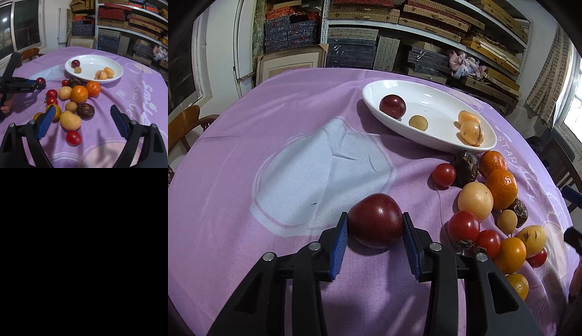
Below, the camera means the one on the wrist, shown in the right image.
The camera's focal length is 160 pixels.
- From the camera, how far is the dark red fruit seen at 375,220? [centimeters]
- 9.6 centimeters
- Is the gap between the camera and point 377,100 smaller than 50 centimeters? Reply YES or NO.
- YES
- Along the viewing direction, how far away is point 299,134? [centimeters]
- 19.8 centimeters
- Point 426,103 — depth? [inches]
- 12.6 inches
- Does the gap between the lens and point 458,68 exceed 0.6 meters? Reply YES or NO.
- YES
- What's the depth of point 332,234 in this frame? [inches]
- 3.5 inches
